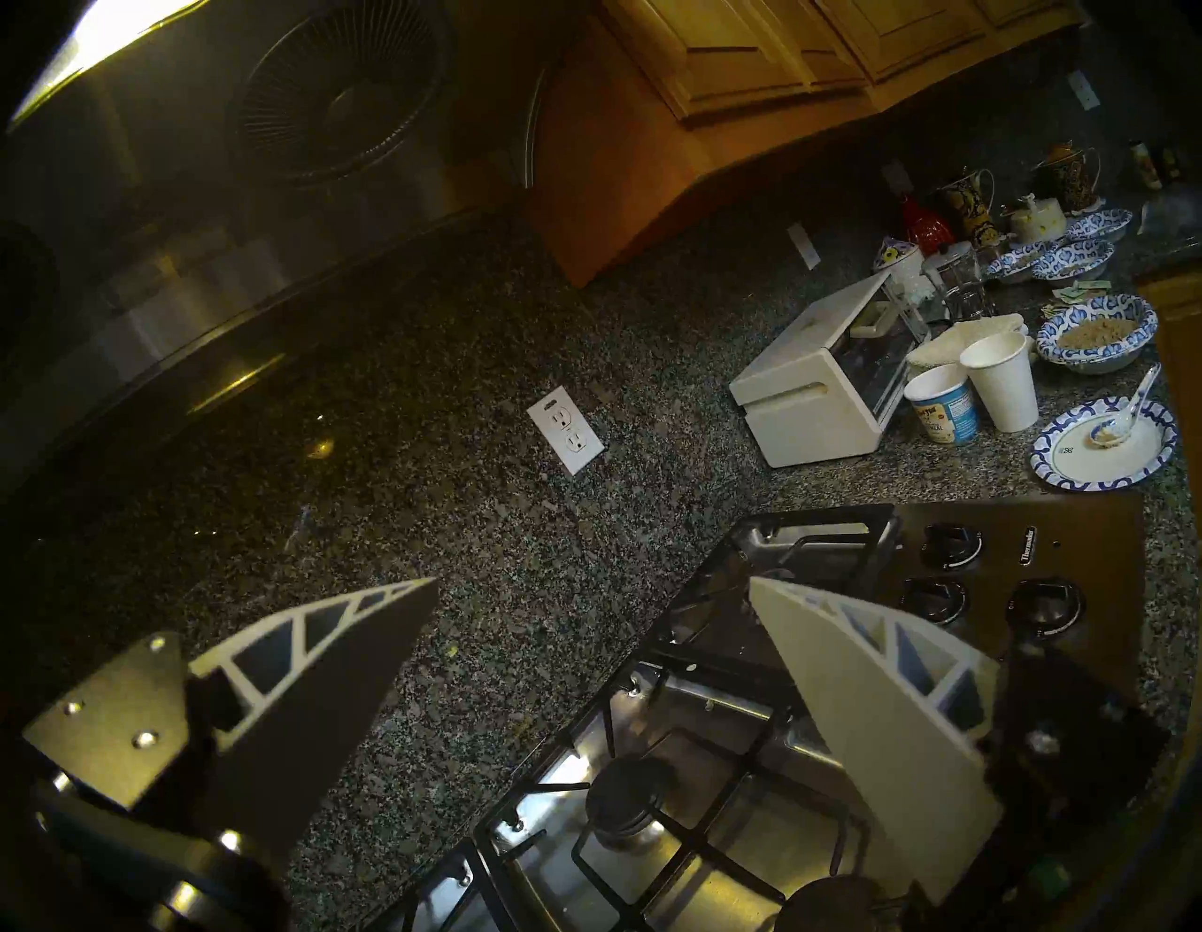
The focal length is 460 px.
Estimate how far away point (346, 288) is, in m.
0.514
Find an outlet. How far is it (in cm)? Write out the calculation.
Pixel: (557, 415)
Edges: (543, 397), (588, 461)
Span in pixels = sqrt((588 - 543)**2 + (461 - 397)**2) = 78 px
Real span ~ 11.1 cm
Distance = focal length * real span / span in pixels = 460 * 11.1 / 78 = 65.5 cm
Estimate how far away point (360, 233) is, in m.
0.477
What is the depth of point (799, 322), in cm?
87.9
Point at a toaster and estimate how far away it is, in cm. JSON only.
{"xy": [820, 396], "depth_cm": 68.5}
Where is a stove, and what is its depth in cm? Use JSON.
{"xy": [690, 803], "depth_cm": 36.3}
